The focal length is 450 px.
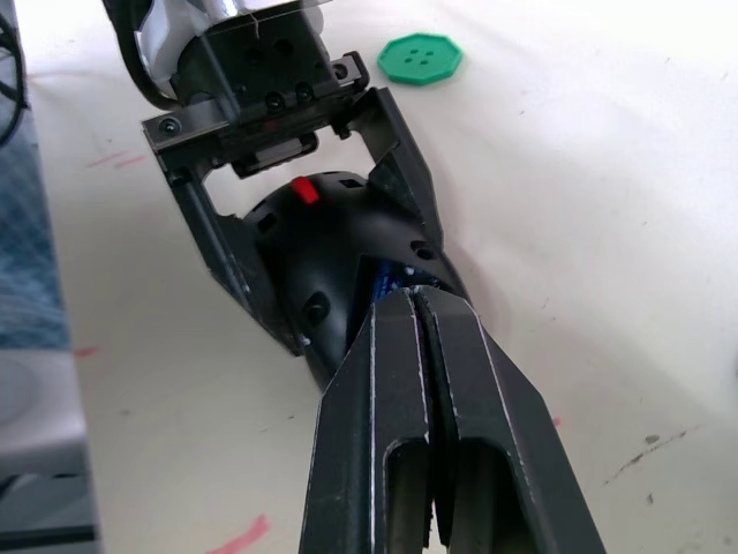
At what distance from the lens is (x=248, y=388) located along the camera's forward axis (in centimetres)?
15.3

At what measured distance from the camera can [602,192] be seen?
0.19 m

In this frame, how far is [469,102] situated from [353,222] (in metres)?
0.13

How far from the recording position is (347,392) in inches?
2.52

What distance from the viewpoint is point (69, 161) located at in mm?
237

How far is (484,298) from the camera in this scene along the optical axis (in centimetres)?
16.6

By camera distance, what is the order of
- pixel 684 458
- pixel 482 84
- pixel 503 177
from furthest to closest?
1. pixel 482 84
2. pixel 503 177
3. pixel 684 458

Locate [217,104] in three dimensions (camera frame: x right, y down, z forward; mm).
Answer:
(-48, -54, 143)

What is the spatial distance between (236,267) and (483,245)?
0.314ft

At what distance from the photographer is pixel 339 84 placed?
0.505 feet

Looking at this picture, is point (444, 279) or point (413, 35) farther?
point (413, 35)

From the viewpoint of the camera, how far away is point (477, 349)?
0.228ft

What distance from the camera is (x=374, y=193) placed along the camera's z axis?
0.16 m

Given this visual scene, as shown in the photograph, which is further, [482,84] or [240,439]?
[482,84]

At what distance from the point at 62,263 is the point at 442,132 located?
18.3cm

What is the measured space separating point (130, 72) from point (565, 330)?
0.18 meters

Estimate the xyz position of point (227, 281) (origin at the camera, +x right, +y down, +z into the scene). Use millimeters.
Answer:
(-44, 2, 141)

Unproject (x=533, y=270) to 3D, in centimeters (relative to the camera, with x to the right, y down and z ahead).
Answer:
(6.2, -0.1, 17.2)

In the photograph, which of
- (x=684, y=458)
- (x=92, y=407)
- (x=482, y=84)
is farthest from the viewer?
(x=482, y=84)

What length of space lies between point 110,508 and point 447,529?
12.1 cm

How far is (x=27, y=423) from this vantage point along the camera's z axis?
0.32m
